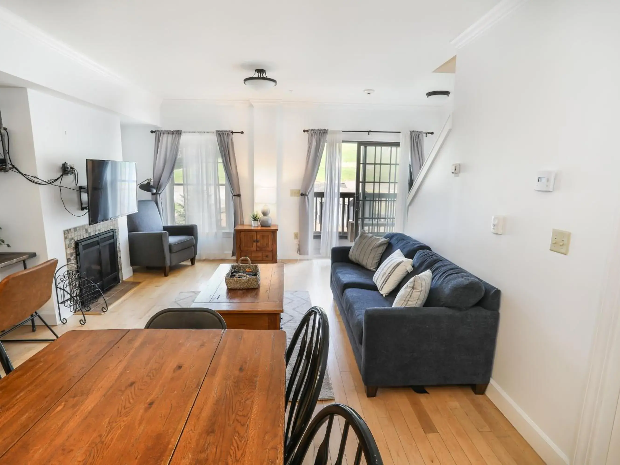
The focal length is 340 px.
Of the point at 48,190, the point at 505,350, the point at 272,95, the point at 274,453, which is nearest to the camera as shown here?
the point at 274,453

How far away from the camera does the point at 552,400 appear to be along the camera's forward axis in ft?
5.90

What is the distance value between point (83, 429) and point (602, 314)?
1.99 m

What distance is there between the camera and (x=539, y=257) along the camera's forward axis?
6.20ft

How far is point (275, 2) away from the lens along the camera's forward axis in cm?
222

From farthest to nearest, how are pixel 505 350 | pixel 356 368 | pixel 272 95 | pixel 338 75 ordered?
pixel 272 95 → pixel 338 75 → pixel 356 368 → pixel 505 350

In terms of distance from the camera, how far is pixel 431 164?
3.35m

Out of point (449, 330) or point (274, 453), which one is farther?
point (449, 330)

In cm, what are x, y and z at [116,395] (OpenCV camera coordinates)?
(-63, 53, 109)

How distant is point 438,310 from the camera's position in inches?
87.4

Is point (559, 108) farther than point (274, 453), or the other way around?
point (559, 108)

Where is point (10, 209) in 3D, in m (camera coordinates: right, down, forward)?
(-2.76, -0.21, 3.07)

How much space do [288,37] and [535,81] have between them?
1.84 m

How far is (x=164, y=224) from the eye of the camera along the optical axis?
5.62 m

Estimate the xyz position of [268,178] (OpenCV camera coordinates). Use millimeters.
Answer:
(-684, -879, 5494)

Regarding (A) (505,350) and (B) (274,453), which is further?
(A) (505,350)

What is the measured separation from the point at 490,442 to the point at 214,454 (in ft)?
5.79

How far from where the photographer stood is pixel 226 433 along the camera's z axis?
0.94 m

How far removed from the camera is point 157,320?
177cm

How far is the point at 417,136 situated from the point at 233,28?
12.4 feet

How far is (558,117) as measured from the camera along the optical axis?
1.76m

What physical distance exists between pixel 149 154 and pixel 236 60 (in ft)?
9.60

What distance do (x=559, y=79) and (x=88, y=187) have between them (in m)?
3.92
